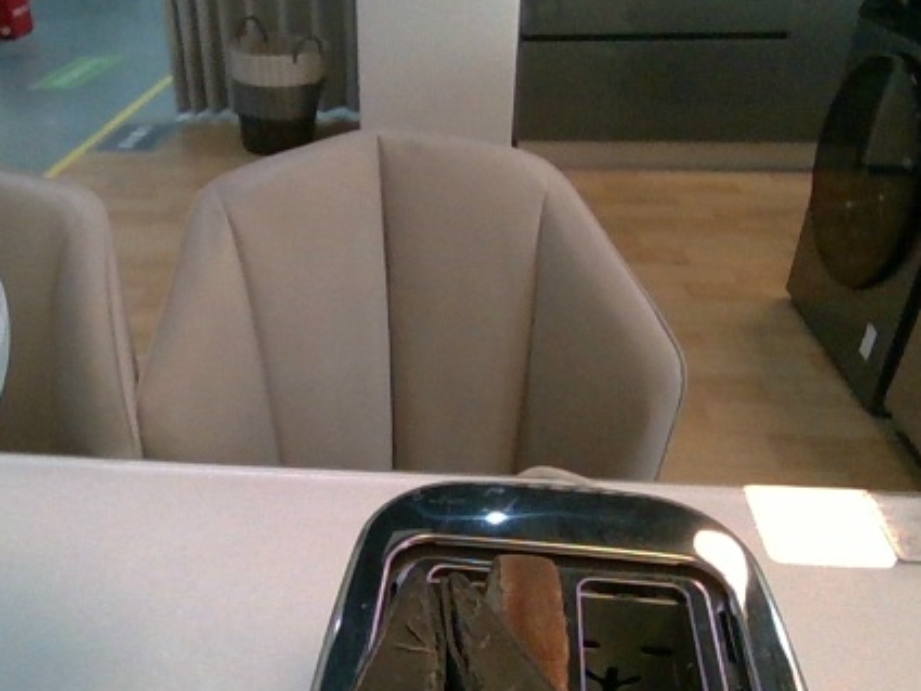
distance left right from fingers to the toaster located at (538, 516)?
5.8 cm right

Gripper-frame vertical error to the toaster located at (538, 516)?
13.3 cm down

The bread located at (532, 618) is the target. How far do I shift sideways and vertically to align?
3.7 cm right and 9.6 cm down

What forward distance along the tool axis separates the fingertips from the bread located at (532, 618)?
roughly 9.8 cm

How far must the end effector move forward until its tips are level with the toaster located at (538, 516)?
roughly 19.1 cm

